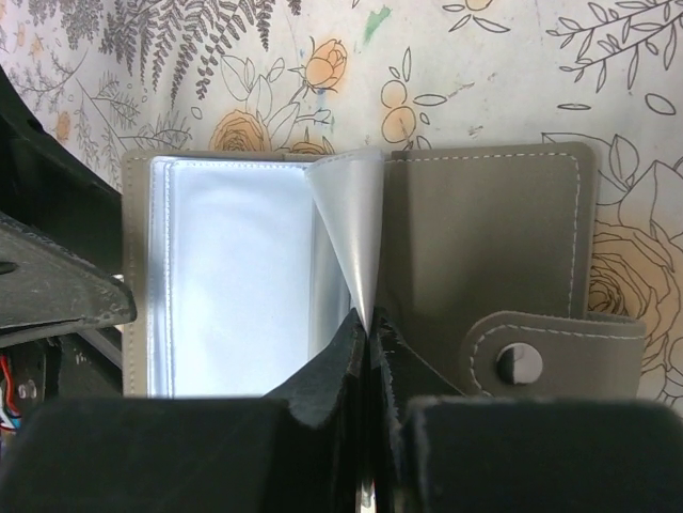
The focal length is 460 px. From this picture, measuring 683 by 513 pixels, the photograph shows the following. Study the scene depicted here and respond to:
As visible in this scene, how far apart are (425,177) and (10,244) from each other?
12.5cm

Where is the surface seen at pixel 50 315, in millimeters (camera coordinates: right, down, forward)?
(-92, 19, 151)

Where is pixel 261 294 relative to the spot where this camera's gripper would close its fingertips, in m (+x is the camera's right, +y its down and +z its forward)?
(-0.035, -0.007, 0.007)

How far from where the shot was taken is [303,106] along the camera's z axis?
0.17 meters

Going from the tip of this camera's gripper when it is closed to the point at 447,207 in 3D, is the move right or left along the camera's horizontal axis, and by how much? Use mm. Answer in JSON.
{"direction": "right", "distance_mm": 21}

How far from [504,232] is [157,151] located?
0.386ft

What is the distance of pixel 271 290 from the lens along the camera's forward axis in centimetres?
15.5

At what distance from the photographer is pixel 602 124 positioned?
0.356 ft

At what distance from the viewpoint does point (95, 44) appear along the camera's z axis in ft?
0.88

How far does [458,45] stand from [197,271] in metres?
0.11

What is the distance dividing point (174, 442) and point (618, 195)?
112mm

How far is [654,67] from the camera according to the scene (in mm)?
101

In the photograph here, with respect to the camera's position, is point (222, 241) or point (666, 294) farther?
point (222, 241)

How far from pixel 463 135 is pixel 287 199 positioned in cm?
5.8

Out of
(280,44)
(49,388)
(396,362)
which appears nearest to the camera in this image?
(396,362)

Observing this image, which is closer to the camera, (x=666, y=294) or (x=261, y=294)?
(x=666, y=294)

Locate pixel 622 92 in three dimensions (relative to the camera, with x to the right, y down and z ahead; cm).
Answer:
(6.7, -3.9, 10.6)

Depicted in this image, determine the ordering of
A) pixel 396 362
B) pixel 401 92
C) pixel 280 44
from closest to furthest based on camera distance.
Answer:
pixel 396 362, pixel 401 92, pixel 280 44

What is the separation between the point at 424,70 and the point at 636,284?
85mm

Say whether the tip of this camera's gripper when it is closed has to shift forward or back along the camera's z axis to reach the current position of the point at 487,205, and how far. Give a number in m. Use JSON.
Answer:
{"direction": "back", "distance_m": 0.026}

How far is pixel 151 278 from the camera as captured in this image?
0.17 m

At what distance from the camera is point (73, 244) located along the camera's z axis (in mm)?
198

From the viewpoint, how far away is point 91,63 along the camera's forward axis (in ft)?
0.90

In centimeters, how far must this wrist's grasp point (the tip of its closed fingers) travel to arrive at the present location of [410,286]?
2.0

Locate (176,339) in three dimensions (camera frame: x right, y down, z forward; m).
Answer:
(-0.058, 0.029, 0.167)

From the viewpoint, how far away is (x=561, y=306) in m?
0.11

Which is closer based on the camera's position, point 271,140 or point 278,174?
point 278,174
